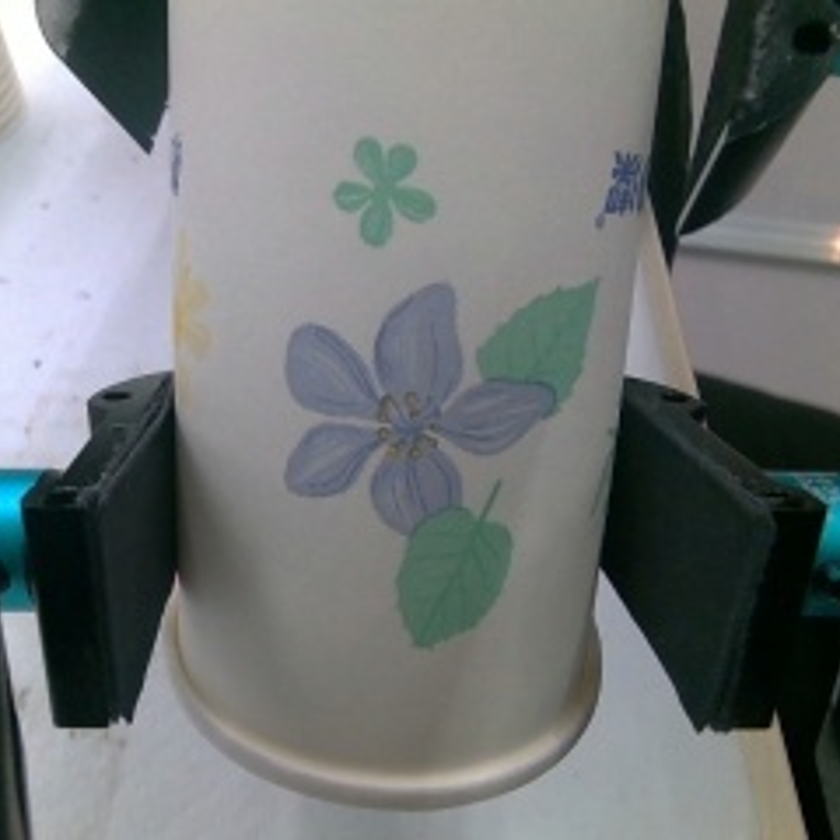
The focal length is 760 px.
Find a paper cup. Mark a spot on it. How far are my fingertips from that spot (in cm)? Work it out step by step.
Where the fingertips would meet: pixel (383, 469), depth ~ 11.4 cm
Paper cup: pixel (414, 134), depth ~ 6.7 cm
Ahead = object depth - fingertip depth = 6.7 - 11.4 = -4.7 cm
Right of the fingertips ~ -0.1 cm
Down from the fingertips ~ -3.3 cm
Distance = sqrt(ahead**2 + right**2 + down**2) = sqrt((-4.7)**2 + (-0.1)**2 + (-3.3)**2) = 5.7 cm
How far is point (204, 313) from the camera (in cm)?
7.9
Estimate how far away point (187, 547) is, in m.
0.092
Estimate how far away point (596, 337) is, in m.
0.077
